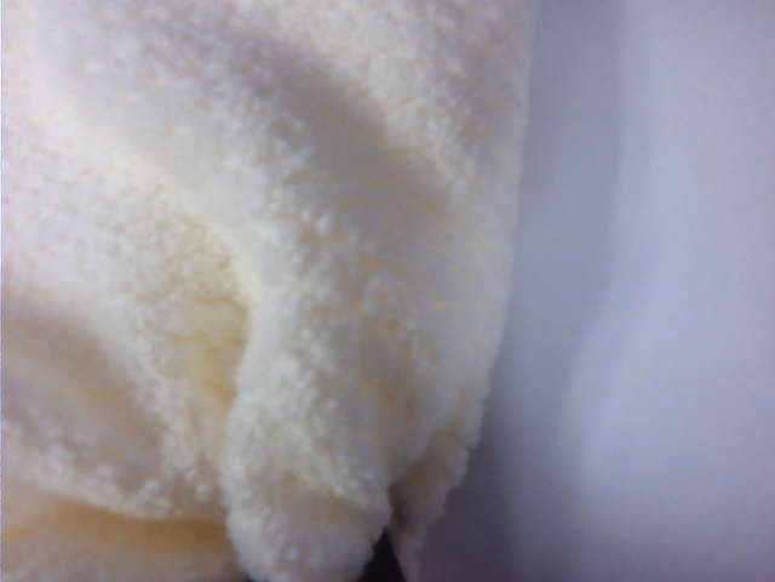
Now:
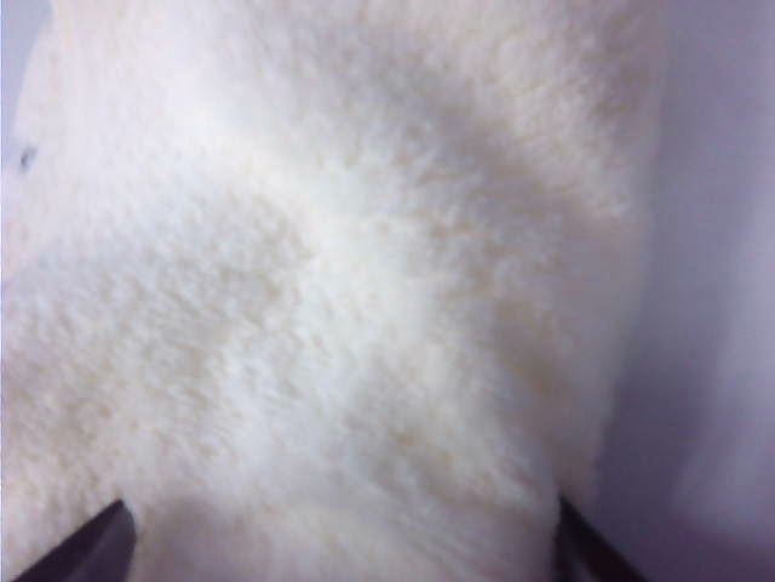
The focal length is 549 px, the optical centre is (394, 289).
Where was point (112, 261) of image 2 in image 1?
out of view
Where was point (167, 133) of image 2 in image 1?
out of view
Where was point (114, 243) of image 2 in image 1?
out of view
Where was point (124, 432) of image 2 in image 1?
out of view
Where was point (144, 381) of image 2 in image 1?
out of view
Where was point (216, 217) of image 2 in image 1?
out of view
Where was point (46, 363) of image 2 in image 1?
out of view
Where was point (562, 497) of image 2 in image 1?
on the gripper
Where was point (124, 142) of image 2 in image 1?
out of view
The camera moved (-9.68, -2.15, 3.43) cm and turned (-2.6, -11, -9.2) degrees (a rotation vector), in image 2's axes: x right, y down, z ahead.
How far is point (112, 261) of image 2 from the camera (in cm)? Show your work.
Match in image 1: out of view, so can't triangulate
Depth: about 12.4 cm
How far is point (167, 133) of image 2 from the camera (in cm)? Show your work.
Match in image 1: out of view, so can't triangulate
Depth: about 13.2 cm
